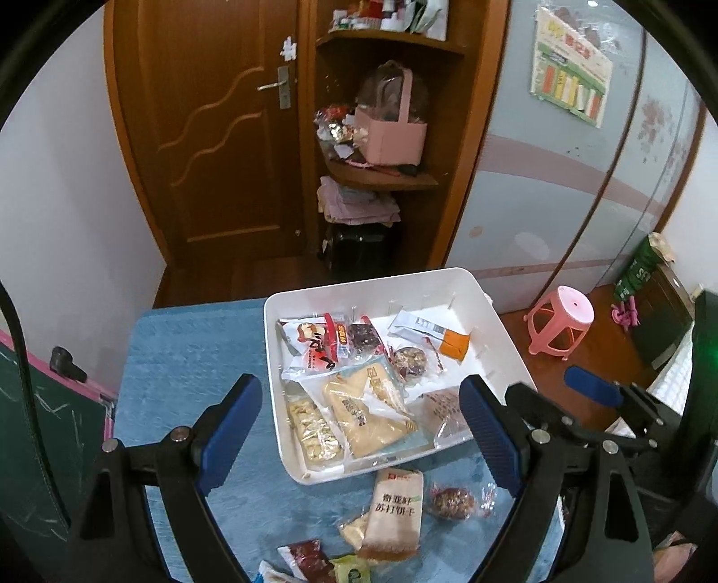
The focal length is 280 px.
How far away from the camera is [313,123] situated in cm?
95.2

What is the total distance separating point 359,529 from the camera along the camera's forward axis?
225 millimetres

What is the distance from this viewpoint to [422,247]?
878mm

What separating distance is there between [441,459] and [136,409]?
17.92 inches

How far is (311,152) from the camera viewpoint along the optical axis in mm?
1061

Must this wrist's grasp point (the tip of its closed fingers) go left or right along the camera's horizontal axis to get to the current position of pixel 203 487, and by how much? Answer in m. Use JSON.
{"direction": "left", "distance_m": 0.044}

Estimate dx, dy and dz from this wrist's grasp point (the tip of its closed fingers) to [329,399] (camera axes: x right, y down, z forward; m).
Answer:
(-0.031, 0.072, 0.167)

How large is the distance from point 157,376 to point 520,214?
106.6 cm

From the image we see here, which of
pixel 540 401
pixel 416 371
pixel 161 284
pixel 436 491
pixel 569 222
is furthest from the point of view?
pixel 161 284

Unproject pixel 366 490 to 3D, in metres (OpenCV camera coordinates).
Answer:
(0.011, 0.227, 0.281)

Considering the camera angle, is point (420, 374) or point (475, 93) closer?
point (420, 374)

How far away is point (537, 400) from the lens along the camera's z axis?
0.118 meters

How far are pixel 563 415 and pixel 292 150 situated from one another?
1243mm

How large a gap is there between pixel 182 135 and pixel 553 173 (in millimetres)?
1426

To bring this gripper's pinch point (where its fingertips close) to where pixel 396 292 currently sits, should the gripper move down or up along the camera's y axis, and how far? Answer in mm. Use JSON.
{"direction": "up", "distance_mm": 52}

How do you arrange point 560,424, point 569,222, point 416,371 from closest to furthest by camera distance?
point 560,424
point 416,371
point 569,222

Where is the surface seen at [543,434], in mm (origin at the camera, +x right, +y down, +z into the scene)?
(59, 42, 66)

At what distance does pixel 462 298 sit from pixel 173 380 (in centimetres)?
47.8

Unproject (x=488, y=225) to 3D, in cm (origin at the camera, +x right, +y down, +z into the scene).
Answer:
(42.6, -25.5, 80.4)

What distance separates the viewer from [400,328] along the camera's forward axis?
416 millimetres

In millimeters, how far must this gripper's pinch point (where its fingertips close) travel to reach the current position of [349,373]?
214

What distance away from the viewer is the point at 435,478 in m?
0.291

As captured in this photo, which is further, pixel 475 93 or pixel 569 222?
pixel 569 222

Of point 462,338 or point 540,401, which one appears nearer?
point 540,401

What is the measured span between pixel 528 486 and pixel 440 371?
0.339m

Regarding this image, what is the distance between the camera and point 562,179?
0.685 metres

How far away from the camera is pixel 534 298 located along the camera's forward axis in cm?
128.3
